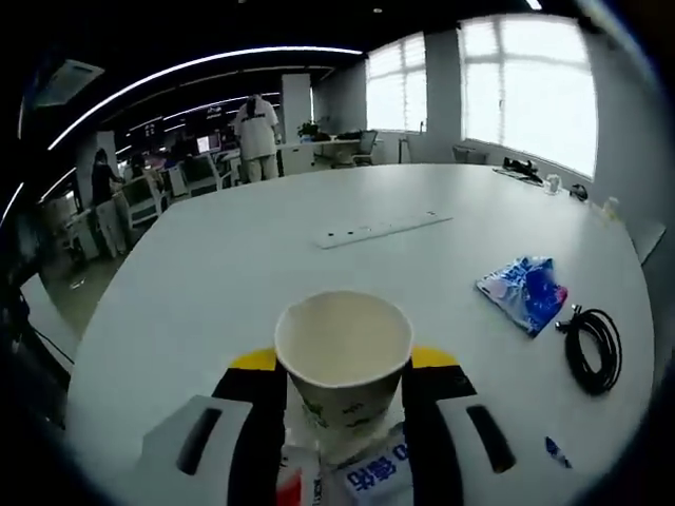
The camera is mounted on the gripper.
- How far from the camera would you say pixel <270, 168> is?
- ~246 centimetres
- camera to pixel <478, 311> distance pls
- ~21 centimetres
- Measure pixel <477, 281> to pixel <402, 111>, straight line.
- ~385 centimetres
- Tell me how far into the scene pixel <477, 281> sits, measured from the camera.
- ~25 centimetres
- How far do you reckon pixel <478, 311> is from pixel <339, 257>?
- ~20 centimetres
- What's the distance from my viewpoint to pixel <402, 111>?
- ~314 centimetres
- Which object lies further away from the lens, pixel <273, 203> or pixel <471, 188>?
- pixel <471, 188>
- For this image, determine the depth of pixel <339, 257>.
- ~31 centimetres
